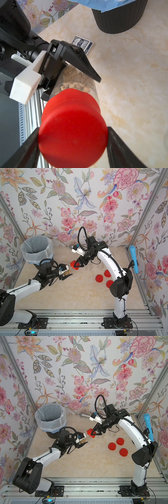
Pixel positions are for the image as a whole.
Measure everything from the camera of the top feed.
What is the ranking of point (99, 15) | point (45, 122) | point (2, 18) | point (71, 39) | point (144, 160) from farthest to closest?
point (71, 39), point (99, 15), point (144, 160), point (2, 18), point (45, 122)

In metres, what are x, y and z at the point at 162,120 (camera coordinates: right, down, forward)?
(0.219, 0.095, 0.298)

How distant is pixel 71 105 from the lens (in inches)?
3.16

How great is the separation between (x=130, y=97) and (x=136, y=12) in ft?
0.850

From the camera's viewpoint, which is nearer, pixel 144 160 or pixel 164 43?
pixel 144 160

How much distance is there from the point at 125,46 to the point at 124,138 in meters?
0.303

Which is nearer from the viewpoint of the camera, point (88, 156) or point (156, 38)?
point (88, 156)

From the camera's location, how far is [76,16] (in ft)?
1.658

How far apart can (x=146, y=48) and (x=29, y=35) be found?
1.229ft

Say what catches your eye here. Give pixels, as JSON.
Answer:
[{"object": "card box", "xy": [81, 45]}]

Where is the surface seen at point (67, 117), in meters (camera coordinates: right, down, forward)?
(-0.014, 0.026, 0.079)

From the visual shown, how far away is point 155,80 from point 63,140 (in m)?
0.347

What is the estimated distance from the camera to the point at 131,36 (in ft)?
1.255

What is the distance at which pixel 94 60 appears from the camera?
407 millimetres

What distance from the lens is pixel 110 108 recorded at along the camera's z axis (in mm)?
344

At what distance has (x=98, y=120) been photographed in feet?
0.277

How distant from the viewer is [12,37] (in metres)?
0.127

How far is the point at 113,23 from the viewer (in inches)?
13.69
